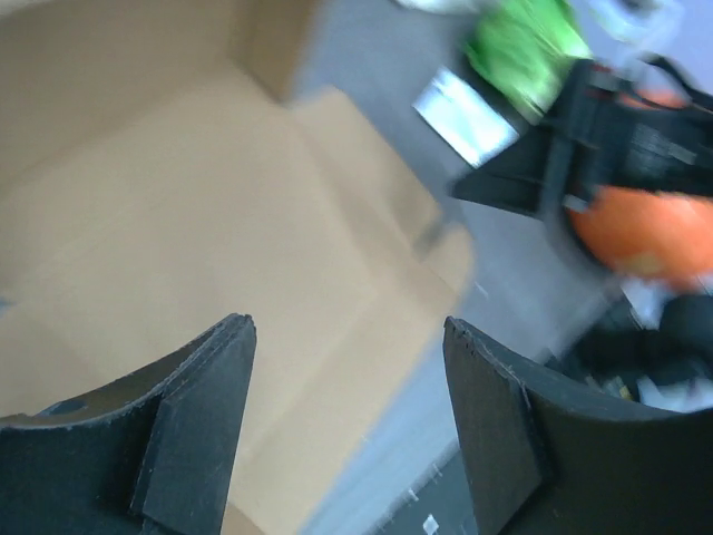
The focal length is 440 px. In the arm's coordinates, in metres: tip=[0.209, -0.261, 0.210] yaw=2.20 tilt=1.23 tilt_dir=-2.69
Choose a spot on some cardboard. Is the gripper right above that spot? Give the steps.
Cardboard: pixel (172, 201)
Spot straight below the gripper: (229, 370)
Gap right in the image ≈ -0.054 m
Gap up in the image ≈ 0.121 m
Image right, in the arm's axes = (cos(yaw), sin(yaw)) = (cos(2.20), sin(2.20)) = (-0.589, 0.808)
Image up, in the arm's axes = (-sin(yaw), cos(yaw)) = (-0.808, -0.589)
Move = gap right × image right + gap up × image up = -0.054 × (-0.589, 0.808) + 0.121 × (-0.808, -0.589) = (-0.066, -0.115) m
New position = tip + move = (0.209, -0.261) + (-0.066, -0.115) = (0.143, -0.376) m
Length of the move = √((-0.066)² + (-0.115)²) = 0.133 m
Lined up (within 0.02 m)? 0.133 ≥ 0.02, so no
